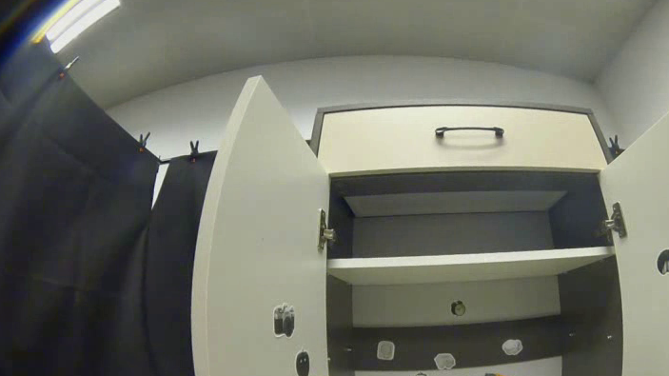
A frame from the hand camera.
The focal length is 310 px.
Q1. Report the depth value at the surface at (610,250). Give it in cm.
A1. 29.9 centimeters

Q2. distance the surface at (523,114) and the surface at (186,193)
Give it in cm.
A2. 107.9 centimeters

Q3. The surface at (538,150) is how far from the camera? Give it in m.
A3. 0.367 meters

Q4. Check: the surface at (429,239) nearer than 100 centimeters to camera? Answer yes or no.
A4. yes

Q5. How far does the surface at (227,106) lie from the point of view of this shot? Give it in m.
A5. 1.796 meters

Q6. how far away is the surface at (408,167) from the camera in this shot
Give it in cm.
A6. 40.7 centimeters

